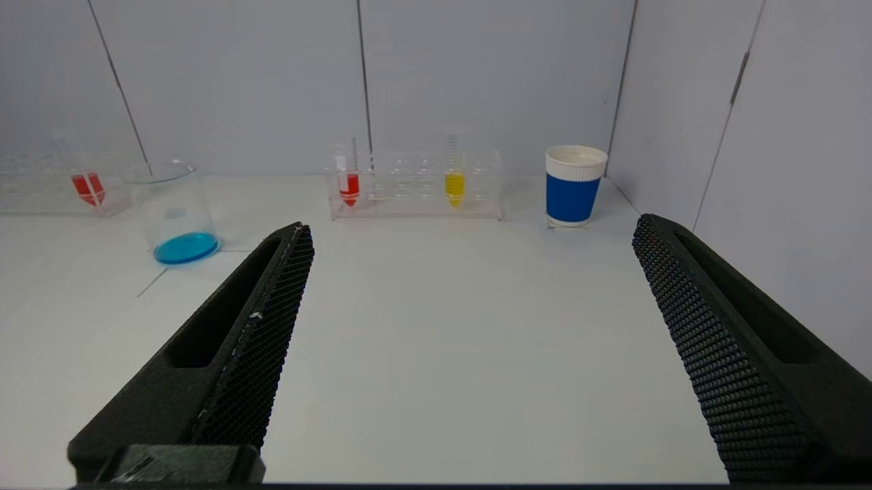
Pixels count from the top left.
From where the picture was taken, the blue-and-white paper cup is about 59 cm away.
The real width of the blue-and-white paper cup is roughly 6 cm.
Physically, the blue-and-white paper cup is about 11 cm in length.
